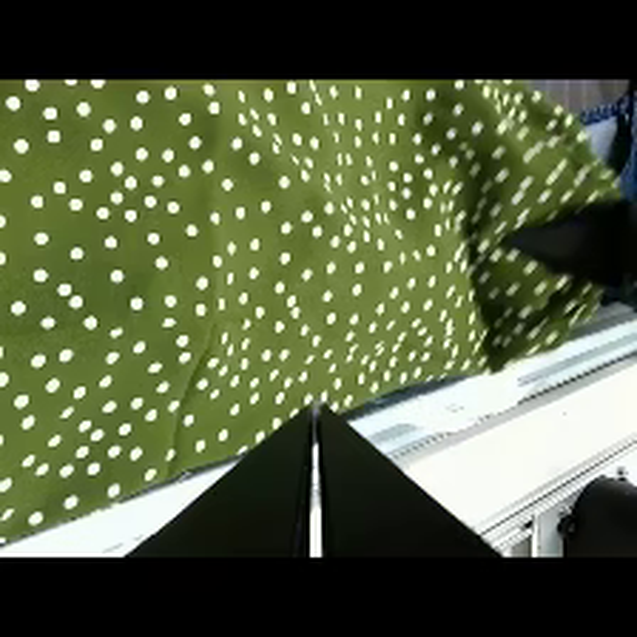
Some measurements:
In the comparison between point (x=302, y=140) and point (x=496, y=157), the closer to the camera is point (x=302, y=140).
For point (x=21, y=98) versus point (x=322, y=146), the deeper object is point (x=322, y=146).
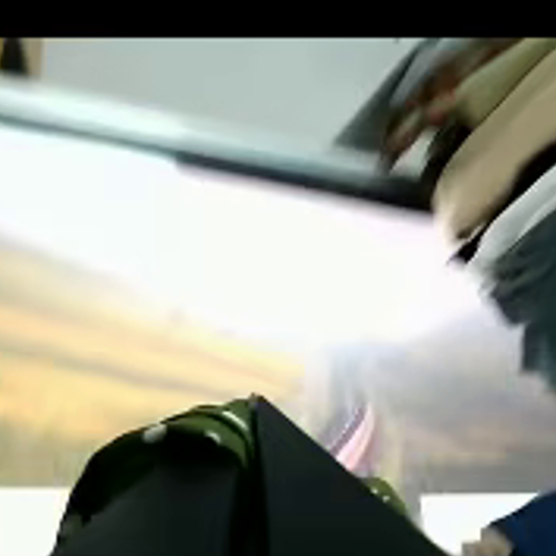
In the comparison between point (x=108, y=208) and point (x=343, y=221), the closer to the camera is point (x=108, y=208).
For point (x=4, y=334) versus point (x=183, y=315), the deeper object is point (x=183, y=315).
